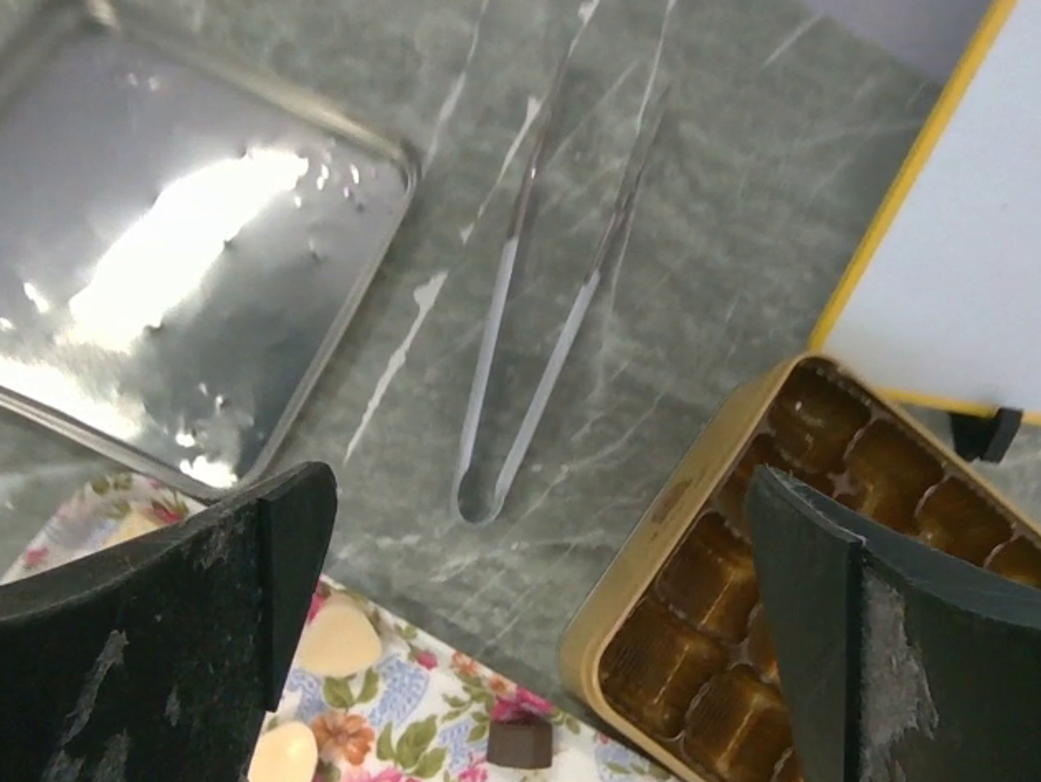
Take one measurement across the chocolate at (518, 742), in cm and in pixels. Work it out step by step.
Actual span ≈ 2.6 cm
Edges: (488, 742), (552, 742)
Span in pixels = 552 − 488 = 64 px
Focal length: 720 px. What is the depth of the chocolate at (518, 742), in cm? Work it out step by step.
Depth = focal length × actual span ÷ span in pixels = 720 × 2.6 ÷ 64 = 29.2 cm
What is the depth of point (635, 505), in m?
0.34
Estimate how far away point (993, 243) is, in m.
0.31
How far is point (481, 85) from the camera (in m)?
0.38
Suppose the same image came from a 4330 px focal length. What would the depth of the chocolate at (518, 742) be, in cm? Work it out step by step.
Depth = focal length × actual span ÷ span in pixels = 4330 × 2.6 ÷ 64 = 175.9 cm
